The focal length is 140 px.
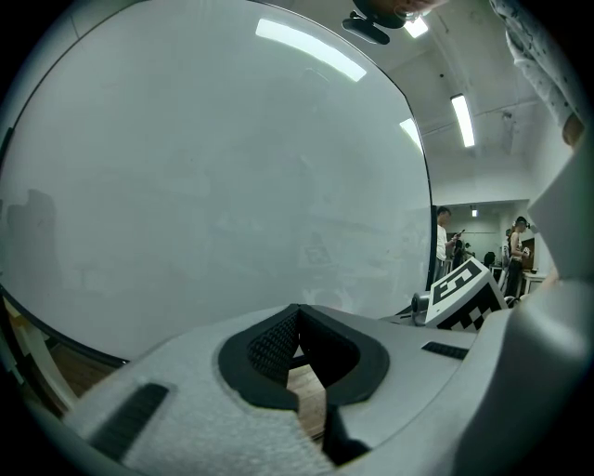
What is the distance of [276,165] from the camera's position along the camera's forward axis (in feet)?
0.552

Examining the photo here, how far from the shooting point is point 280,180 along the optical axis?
0.172 m

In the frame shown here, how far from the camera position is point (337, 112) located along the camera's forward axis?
8.07 inches

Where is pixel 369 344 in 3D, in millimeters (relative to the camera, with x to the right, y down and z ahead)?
(33, 50, 51)

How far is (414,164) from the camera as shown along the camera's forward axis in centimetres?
32.5

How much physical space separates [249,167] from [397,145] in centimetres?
38.1

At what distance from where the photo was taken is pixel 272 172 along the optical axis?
16.7cm

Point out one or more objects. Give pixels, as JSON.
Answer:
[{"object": "whiteboard", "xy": [213, 186]}]

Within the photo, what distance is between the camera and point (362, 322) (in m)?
0.072

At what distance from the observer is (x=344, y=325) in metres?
0.070

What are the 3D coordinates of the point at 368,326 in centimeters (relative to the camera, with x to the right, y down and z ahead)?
(3.9, 5.1, 6.6)

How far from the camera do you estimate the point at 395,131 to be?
0.285 metres
